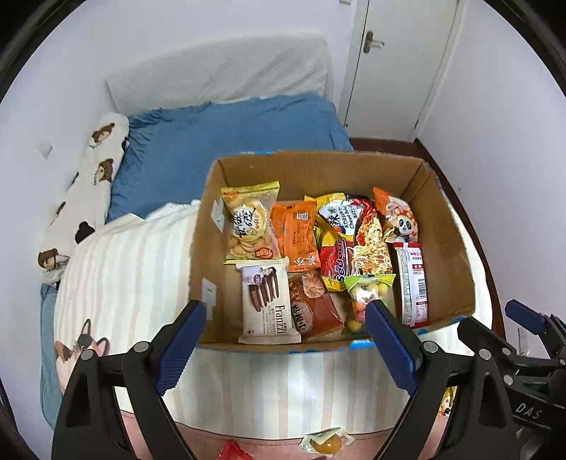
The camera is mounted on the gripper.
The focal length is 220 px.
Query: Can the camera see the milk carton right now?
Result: No
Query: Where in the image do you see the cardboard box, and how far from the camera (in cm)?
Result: (448, 248), 25 cm
